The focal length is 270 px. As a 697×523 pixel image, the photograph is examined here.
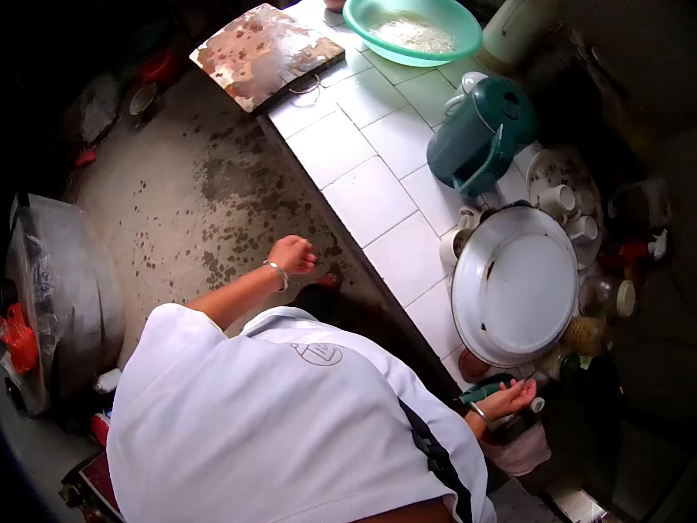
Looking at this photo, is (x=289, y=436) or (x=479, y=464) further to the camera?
(x=479, y=464)

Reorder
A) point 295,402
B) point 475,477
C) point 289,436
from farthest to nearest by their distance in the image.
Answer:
point 475,477 > point 295,402 > point 289,436

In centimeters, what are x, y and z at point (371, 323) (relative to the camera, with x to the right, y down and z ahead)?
(11.2, 30.5, 128.4)

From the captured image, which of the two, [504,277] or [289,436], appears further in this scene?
[504,277]

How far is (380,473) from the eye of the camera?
0.135 metres

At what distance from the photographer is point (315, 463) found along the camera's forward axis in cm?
12.9

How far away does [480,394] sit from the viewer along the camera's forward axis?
1.617 feet

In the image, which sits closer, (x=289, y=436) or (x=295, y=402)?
(x=289, y=436)

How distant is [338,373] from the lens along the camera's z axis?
0.193 metres

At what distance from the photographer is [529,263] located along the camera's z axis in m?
0.426

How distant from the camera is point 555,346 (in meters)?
0.469

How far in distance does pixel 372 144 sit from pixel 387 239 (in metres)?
0.218

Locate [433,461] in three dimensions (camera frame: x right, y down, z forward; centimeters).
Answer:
(6.6, 16.7, 16.9)

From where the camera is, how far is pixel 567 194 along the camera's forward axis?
0.473 metres

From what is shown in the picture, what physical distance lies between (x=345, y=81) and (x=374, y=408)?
2.218 feet

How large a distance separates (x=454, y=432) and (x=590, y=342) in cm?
49.3

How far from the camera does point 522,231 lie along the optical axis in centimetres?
43.1

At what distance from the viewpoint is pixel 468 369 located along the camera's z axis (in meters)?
0.528

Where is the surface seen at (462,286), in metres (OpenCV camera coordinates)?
(0.207, 0.047, 0.455)

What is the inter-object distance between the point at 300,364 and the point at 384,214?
416 mm

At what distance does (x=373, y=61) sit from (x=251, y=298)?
0.638m

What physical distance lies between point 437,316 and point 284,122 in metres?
0.558

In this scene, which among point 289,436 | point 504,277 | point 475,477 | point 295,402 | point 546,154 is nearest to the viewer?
point 289,436
